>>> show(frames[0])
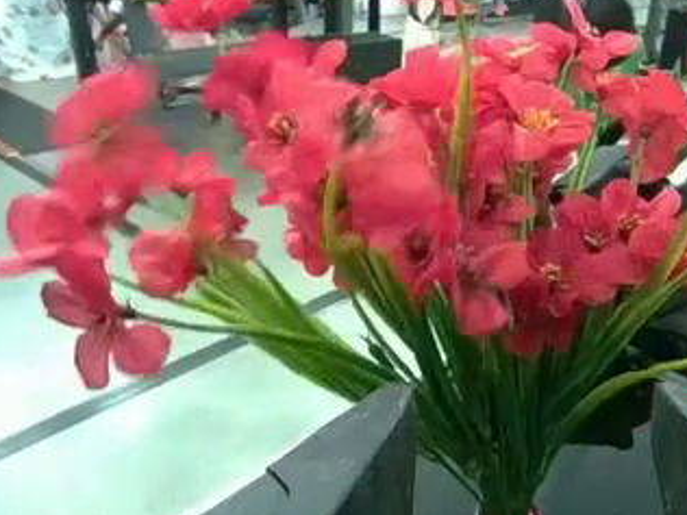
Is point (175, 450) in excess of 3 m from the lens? No.
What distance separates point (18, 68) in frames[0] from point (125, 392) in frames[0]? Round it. Approximately 3.7 m.
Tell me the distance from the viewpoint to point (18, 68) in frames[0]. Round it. Approximately 5.1 m.
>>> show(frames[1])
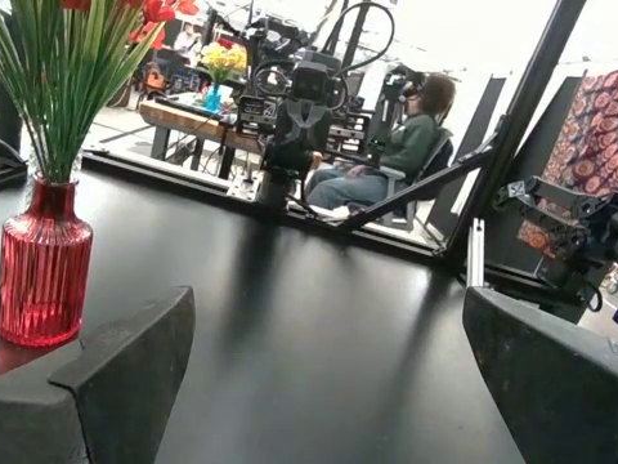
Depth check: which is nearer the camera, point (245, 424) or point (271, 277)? Point (245, 424).
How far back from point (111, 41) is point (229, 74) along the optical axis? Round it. Approximately 2.1 m.
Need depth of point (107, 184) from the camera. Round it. Approximately 0.7 m.
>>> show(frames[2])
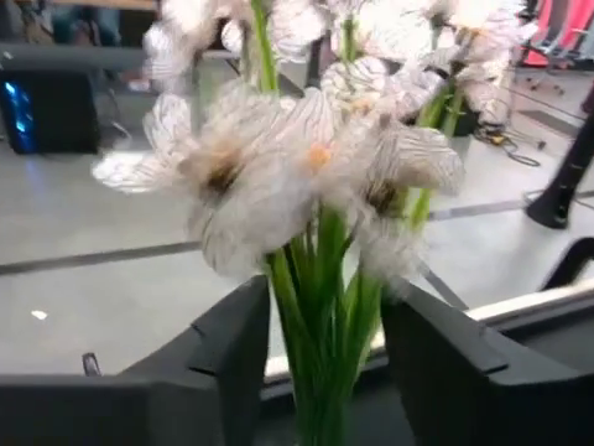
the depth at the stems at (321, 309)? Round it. Approximately 0.1 m.
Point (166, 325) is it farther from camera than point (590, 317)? Yes.
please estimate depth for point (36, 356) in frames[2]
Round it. Approximately 1.3 m.
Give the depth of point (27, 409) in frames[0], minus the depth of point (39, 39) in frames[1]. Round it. 1.8 m.
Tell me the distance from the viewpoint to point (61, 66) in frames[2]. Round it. Approximately 2.2 m.
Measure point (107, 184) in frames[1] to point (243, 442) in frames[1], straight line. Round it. Approximately 0.6 m.
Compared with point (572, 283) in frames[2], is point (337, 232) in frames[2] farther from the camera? No.
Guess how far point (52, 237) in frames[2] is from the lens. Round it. Approximately 1.8 m.
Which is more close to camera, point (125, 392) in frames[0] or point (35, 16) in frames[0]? Point (125, 392) in frames[0].
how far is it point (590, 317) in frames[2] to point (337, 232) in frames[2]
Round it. Approximately 0.5 m.
